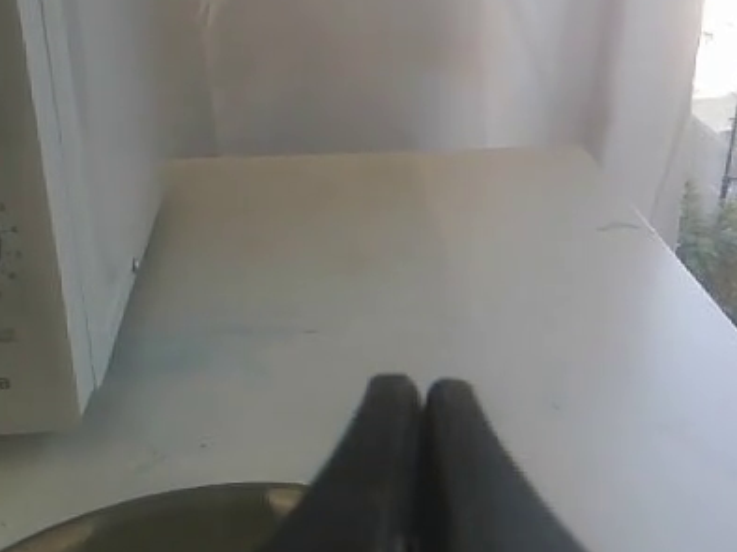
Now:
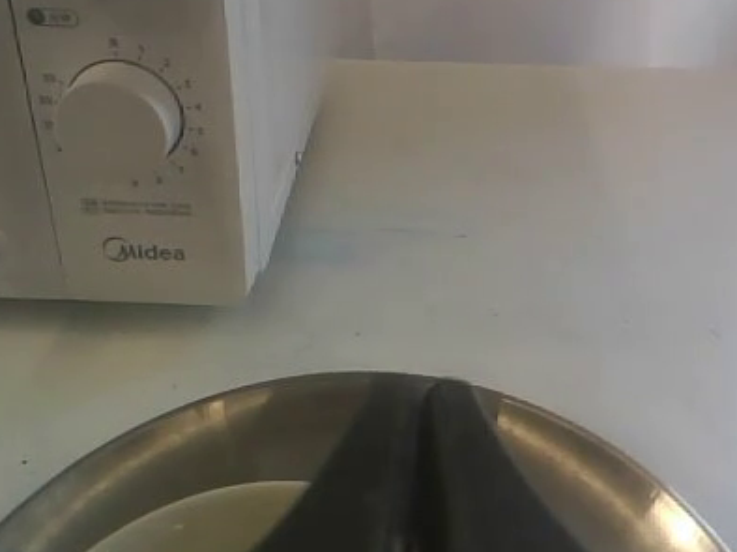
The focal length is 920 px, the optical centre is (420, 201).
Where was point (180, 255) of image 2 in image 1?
[4, 383]
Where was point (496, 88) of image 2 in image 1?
[339, 179]
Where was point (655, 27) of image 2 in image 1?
[488, 110]
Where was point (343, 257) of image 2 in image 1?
[186, 364]
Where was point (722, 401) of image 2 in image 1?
[564, 472]
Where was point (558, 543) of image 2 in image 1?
on the gripper
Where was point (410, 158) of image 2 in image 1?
[255, 255]
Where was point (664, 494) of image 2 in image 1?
out of view
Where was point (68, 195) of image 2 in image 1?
out of view
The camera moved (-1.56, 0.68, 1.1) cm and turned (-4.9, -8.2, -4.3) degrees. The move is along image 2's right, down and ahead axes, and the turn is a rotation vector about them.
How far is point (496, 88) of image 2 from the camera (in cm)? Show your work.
Match in image 1: (339, 179)
Lens distortion: small
With the camera's turn undone = (339, 179) rotated by (4.9, 8.2, 4.3) degrees = (476, 99)
Parallax in x = 476 − 496 = -20 px
Pixels from centre = 476 − 420 = 56 px
Depth = (focal length × move right − pixels from centre × move ahead) / parallax = (920 × (-1.56) − 56 × 1.1) / (-20) = (-1435.2 − 61.6) / (-20) = -1496.8 / (-20) = 74.8 cm
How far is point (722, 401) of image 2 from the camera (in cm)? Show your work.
Match in image 1: (564, 472)
Lens distortion: small
With the camera's turn undone = (564, 472) rotated by (4.9, 8.2, 4.3) degrees = (680, 410)
Parallax in x = 680 − 722 = -42 px
Pixels from centre = 680 − 420 = 260 px
Depth = (focal length × move right − pixels from centre × move ahead) / parallax = (920 × (-1.56) − 260 × 1.1) / (-42) = (-1435.2 − 286) / (-42) = -1721.2 / (-42) = 41.0 cm
